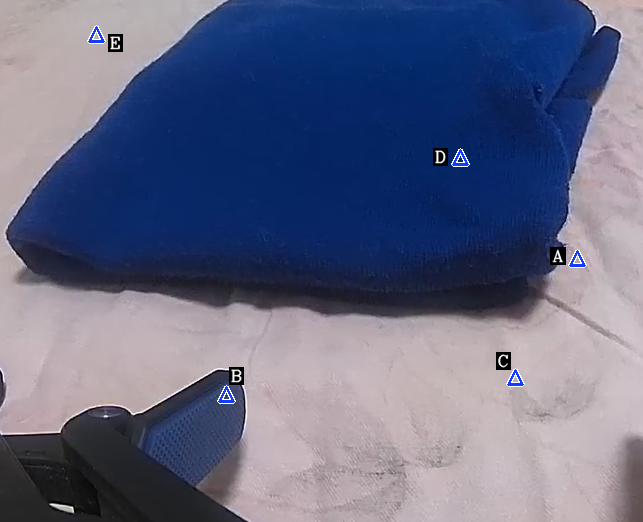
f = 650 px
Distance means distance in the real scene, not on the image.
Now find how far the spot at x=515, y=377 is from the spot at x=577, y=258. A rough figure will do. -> 2 in
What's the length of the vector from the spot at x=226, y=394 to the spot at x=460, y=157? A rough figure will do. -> 5 in
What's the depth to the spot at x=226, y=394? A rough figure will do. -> 5 in
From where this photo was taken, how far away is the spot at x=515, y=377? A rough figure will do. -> 7 in
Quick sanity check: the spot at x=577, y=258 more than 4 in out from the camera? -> yes
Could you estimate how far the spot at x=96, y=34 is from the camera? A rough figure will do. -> 19 in
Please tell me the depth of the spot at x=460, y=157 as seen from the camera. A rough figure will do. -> 9 in
